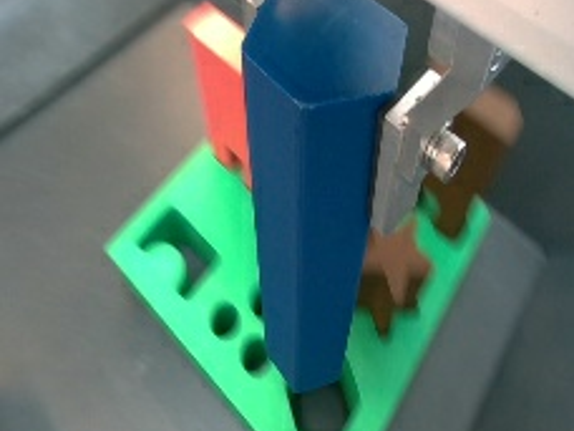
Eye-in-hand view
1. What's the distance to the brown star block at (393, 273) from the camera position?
approx. 25.9 centimetres
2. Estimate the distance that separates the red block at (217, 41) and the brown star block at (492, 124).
approx. 18.5 centimetres
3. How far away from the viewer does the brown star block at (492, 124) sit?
approx. 24.7 centimetres
